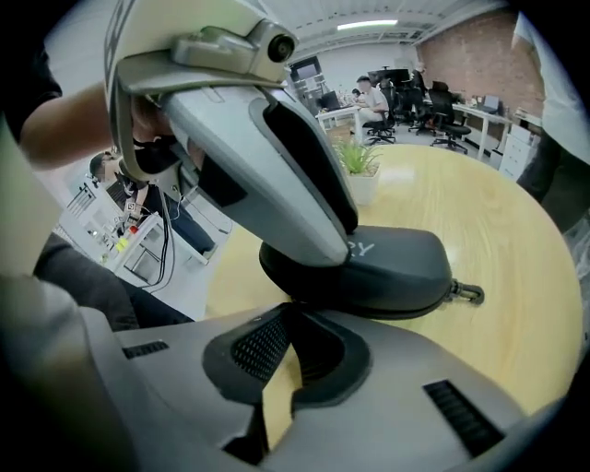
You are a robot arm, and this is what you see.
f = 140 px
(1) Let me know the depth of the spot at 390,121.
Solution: 5.5 ft
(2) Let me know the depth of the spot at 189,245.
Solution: 4.1 ft
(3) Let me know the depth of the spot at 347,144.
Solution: 0.5 ft
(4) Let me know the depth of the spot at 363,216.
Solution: 0.6 ft
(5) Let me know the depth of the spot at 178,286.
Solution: 4.6 ft
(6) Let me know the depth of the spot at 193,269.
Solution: 4.9 ft
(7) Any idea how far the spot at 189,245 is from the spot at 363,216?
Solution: 5.3 ft
